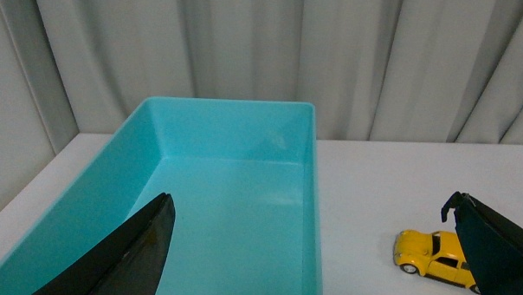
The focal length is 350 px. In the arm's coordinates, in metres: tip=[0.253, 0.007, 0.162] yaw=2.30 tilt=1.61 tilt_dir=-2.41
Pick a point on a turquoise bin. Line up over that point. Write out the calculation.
Turquoise bin: at (234, 161)
Going straight down, the gripper lands: below the image
Offset right in the image ≈ -0.069 m
Offset up in the image ≈ 0.361 m
Image right, in the arm's axes = (cos(yaw), sin(yaw)) = (cos(2.30), sin(2.30)) = (-0.666, 0.746)
Image up, in the arm's axes = (-sin(yaw), cos(yaw)) = (-0.746, -0.666)
Move = offset right × image right + offset up × image up = -0.069 × (-0.666, 0.746) + 0.361 × (-0.746, -0.666) = (-0.223, -0.292) m
New position = tip + move = (0.253, 0.007) + (-0.223, -0.292) = (0.030, -0.285) m
Length of the move = √((-0.223)² + (-0.292)²) = 0.367 m
Lined up before the move (within 0.02 m)? 0.367 ≥ 0.02, so no
